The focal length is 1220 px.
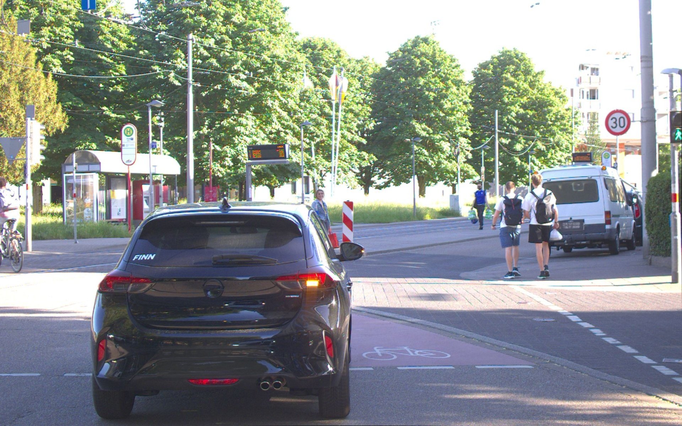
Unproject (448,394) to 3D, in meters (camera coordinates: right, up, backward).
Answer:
(0.82, -1.38, -9.13)

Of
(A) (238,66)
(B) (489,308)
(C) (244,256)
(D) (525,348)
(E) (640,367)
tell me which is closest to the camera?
(C) (244,256)

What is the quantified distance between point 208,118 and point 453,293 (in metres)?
44.6

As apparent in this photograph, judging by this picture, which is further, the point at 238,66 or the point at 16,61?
the point at 238,66

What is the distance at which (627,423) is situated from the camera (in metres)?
8.02

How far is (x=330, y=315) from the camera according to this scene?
292 inches

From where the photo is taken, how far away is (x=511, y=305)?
16.5 m

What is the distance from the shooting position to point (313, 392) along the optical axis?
24.5ft

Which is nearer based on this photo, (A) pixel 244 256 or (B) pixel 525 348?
(A) pixel 244 256

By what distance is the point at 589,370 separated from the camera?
1043cm

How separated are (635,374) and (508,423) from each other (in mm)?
2834

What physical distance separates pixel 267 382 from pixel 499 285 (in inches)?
520

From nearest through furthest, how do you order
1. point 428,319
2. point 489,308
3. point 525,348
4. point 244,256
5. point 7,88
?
point 244,256, point 525,348, point 428,319, point 489,308, point 7,88

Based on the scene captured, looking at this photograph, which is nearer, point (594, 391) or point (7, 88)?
point (594, 391)

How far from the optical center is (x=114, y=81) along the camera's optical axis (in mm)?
66208

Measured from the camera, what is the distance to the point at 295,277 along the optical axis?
744cm

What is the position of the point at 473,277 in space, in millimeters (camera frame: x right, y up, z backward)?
(2445, -1238, -22083)

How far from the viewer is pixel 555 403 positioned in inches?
348

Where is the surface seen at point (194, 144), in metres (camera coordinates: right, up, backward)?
(-7.19, 3.17, -60.53)

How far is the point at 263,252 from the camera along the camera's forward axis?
7582 mm

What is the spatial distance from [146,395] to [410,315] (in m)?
7.52

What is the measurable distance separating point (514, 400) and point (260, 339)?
2460mm

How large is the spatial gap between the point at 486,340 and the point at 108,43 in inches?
2059
